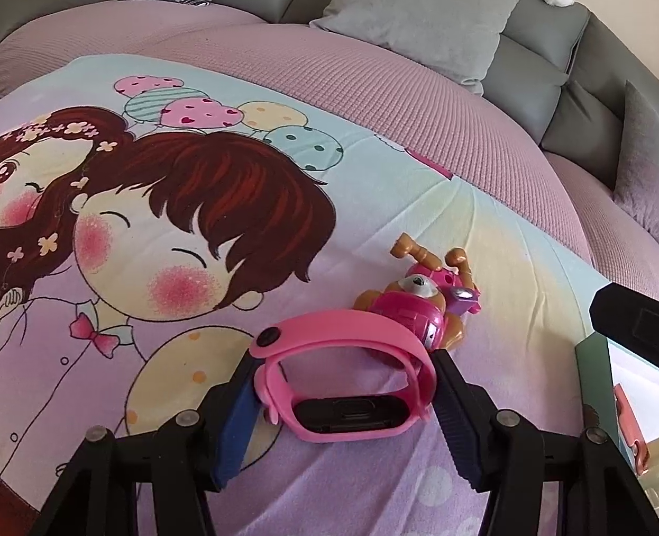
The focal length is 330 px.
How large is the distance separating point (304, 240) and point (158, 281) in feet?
0.246

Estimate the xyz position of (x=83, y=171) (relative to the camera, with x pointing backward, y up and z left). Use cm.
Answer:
(-14.4, 5.6, 14.5)

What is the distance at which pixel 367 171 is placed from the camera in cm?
22.5

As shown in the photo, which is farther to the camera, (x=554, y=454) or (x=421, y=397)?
(x=421, y=397)

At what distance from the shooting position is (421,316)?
0.114 meters

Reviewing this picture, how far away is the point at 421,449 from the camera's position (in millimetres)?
118

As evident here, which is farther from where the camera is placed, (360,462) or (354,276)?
(354,276)

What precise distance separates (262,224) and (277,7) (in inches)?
35.11

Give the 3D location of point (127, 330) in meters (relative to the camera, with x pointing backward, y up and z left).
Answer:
(-0.115, -0.025, 0.084)

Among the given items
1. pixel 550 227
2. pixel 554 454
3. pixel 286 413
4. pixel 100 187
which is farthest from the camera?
pixel 550 227

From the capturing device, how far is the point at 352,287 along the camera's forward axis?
0.513ft

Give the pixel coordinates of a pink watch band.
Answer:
(346, 385)

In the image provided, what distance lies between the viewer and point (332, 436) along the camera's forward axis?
0.106m

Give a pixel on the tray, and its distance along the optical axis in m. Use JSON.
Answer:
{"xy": [592, 385], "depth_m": 0.151}

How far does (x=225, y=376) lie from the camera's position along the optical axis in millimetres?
117

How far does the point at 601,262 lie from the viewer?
0.367 meters

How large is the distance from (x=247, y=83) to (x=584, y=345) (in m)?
0.376

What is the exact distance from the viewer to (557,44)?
1.916ft

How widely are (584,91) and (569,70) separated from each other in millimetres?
85
